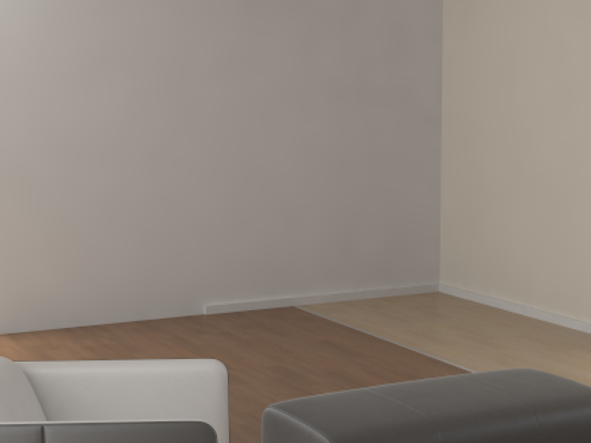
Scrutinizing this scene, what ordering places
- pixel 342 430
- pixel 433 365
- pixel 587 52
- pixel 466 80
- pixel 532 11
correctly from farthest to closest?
1. pixel 466 80
2. pixel 532 11
3. pixel 587 52
4. pixel 433 365
5. pixel 342 430

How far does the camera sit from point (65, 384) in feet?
12.9

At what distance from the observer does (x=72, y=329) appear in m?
7.73

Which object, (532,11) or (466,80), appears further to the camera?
(466,80)

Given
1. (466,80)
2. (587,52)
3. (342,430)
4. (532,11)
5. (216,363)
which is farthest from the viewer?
(466,80)

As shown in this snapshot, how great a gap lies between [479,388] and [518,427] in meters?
0.34

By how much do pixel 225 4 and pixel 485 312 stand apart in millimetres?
2700

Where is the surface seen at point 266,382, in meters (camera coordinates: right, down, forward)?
(-0.15, 0.85, 6.30)

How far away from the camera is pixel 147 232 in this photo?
7980 millimetres

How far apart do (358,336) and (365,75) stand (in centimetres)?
209

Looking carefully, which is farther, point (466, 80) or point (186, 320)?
point (466, 80)

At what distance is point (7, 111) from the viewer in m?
7.51

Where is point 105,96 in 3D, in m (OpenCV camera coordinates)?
(-1.20, -0.78, 7.77)

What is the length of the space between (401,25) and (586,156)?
189 centimetres

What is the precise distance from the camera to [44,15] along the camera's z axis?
24.8ft

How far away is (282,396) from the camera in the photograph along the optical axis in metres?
6.02

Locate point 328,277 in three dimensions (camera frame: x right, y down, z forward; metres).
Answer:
(0.24, 0.40, 8.60)

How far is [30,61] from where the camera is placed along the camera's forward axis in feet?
24.8

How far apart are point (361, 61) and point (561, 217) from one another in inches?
73.9

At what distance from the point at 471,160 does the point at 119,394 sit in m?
5.09

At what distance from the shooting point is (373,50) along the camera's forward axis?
28.2 ft

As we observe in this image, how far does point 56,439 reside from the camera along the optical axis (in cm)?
322

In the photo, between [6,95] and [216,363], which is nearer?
[216,363]
